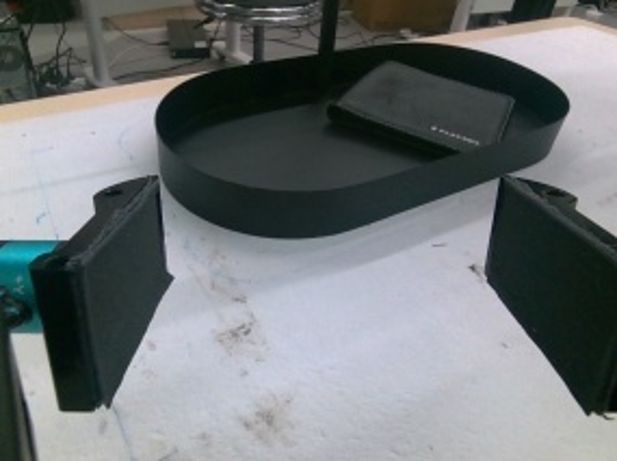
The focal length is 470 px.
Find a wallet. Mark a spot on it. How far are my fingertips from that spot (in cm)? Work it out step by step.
Where the fingertips would meet: at (326, 232), depth ~ 11.4 cm
Wallet: at (405, 104), depth ~ 33.6 cm
Forward = object depth - fingertip depth = 33.6 - 11.4 = 22.2 cm
Right of the fingertips ~ 7.6 cm
Down from the fingertips ~ -7.6 cm
Straight-line distance = sqrt(forward**2 + right**2 + down**2) = sqrt(22.2**2 + 7.6**2 + (-7.6)**2) = 24.7 cm
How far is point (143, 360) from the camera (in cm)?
18.1
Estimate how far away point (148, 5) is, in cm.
169.9
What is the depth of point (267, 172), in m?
0.286
